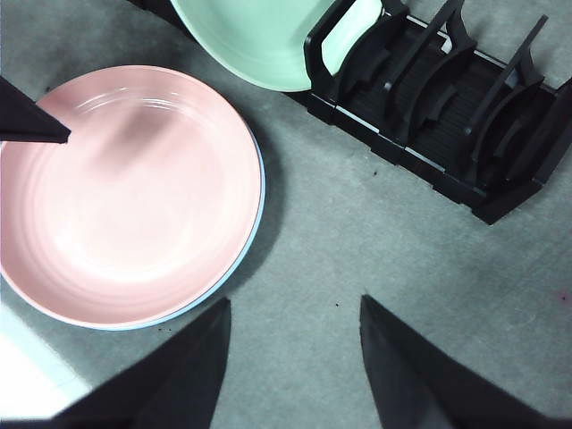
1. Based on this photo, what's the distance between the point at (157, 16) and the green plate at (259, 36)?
Around 13.9 cm, point to point.
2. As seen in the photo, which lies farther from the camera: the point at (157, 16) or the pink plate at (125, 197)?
The farther one is the point at (157, 16).
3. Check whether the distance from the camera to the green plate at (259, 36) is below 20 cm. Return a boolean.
false
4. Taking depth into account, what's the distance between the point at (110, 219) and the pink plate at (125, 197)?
~2.1 cm
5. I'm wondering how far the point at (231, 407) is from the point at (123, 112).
roughly 24.6 cm
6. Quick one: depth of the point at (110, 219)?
I'd say 31.8 cm.
